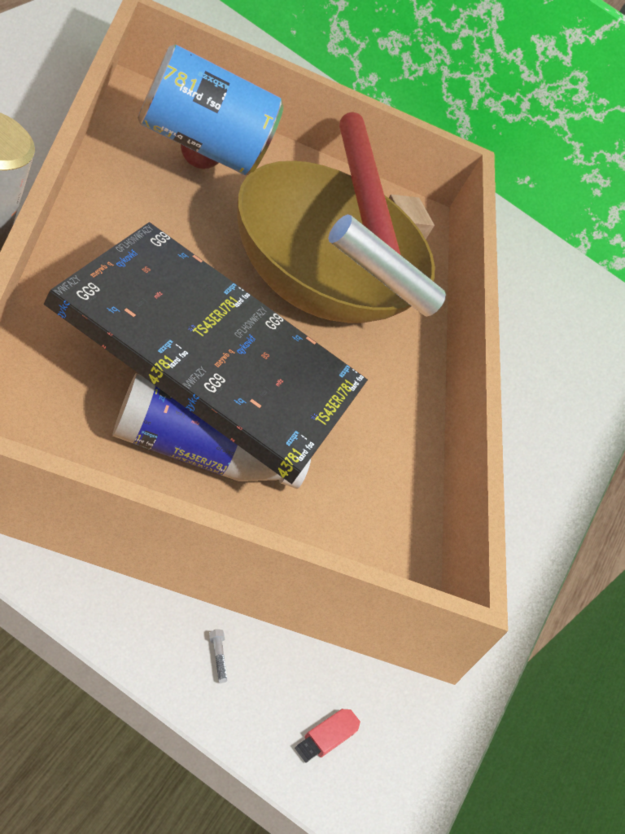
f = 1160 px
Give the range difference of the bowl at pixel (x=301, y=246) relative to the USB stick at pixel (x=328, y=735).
33.3 centimetres.
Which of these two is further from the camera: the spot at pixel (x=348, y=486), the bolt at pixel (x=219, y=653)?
The spot at pixel (x=348, y=486).
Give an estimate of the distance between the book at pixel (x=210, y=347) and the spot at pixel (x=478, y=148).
47.8 centimetres.
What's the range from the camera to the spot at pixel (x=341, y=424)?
95.0 centimetres.
